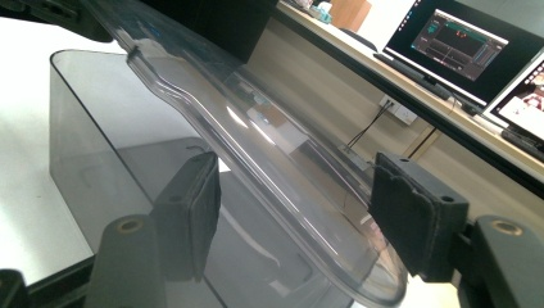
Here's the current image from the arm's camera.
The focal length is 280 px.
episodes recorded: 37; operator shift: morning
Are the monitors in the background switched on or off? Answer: Switched on
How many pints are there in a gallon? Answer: There are 8 pints in a gallon.
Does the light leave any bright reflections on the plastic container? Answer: Yes, there are bright glints of light on its shiny plastic surface.
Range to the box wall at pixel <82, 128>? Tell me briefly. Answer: The estimated depth of the box wall at pixel <82, 128> from the camera is 0.16 m.
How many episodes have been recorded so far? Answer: So far, 37 episodes have been recorded.
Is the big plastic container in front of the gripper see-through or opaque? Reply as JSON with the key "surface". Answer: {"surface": "see-through"}
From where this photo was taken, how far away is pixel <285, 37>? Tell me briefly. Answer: Pixel <285, 37> is at a depth of 1.55 m.
